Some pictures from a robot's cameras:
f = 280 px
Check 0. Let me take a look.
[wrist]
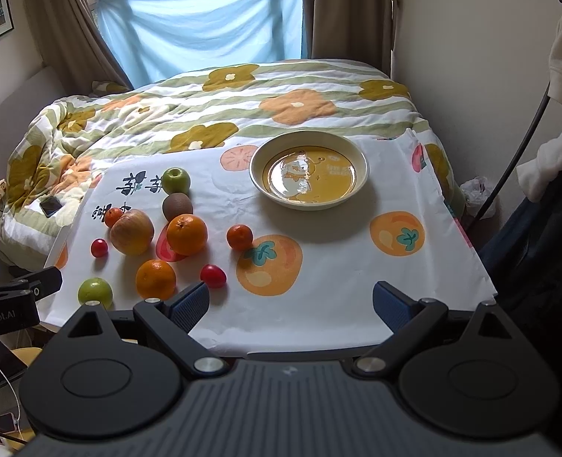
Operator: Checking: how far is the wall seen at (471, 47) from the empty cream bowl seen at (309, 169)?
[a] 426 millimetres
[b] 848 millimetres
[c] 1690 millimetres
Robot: b
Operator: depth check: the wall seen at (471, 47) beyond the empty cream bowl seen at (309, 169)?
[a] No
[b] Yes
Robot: b
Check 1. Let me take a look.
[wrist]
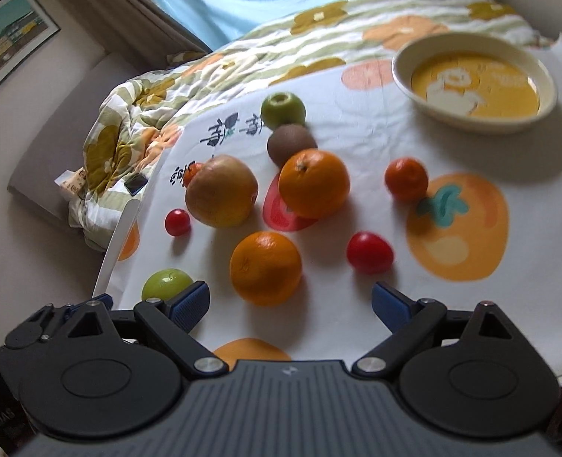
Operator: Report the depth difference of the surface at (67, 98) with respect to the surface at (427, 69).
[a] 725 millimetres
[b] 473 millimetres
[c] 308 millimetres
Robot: a
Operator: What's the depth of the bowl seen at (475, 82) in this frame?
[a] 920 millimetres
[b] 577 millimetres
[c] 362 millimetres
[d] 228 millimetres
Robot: d
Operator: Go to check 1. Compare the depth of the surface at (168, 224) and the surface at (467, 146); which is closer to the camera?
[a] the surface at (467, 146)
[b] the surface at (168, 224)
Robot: a
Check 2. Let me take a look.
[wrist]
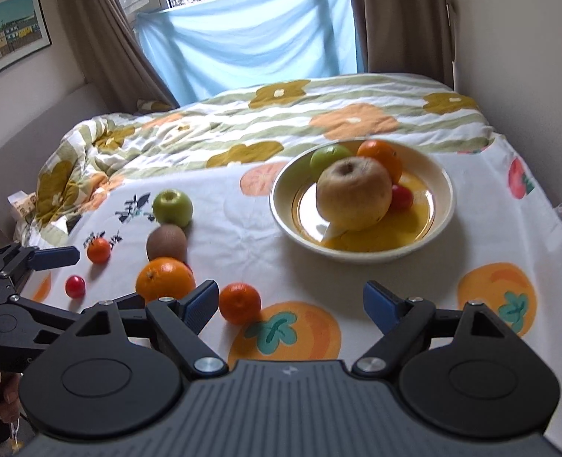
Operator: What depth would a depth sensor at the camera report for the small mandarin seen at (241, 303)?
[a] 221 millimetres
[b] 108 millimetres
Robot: a
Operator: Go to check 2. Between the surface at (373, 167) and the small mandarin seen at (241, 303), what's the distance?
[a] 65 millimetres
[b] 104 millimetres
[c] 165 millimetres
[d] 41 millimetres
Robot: c
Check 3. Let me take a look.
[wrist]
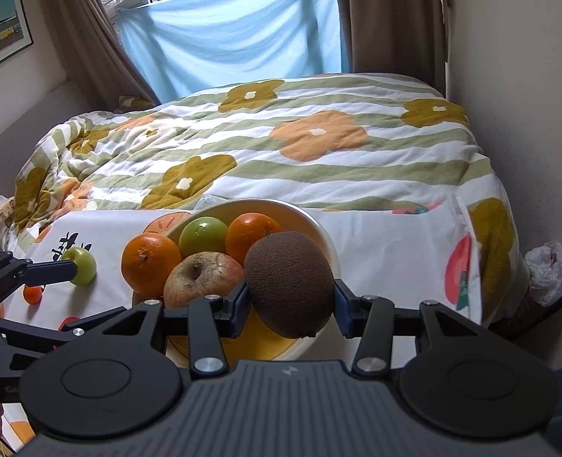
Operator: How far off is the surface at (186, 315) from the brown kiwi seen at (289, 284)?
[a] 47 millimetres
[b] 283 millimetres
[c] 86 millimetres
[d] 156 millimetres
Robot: a
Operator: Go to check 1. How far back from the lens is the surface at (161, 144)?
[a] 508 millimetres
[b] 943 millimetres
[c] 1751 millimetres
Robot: b
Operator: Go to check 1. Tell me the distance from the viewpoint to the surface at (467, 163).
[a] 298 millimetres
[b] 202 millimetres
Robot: b
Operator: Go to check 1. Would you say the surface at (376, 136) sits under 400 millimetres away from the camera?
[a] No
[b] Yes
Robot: b
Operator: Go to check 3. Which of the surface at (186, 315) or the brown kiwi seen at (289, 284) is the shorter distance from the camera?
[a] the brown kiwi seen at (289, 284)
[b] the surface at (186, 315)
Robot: b
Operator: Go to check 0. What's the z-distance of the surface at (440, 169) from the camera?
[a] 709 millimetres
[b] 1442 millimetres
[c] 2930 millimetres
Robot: a
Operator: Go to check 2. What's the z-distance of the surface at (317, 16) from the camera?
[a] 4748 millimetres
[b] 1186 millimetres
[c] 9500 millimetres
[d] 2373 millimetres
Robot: b
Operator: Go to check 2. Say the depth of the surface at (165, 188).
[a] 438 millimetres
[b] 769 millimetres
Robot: a
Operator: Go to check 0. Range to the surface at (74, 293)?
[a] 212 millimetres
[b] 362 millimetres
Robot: b
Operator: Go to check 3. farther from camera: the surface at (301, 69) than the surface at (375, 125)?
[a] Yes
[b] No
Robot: a
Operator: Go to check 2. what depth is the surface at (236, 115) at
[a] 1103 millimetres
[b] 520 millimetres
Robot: a
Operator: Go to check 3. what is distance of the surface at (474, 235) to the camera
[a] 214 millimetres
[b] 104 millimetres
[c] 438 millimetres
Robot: a
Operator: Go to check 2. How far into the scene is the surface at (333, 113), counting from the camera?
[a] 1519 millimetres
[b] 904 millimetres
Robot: b
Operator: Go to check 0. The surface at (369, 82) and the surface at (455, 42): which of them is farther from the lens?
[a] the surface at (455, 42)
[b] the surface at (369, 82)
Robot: b
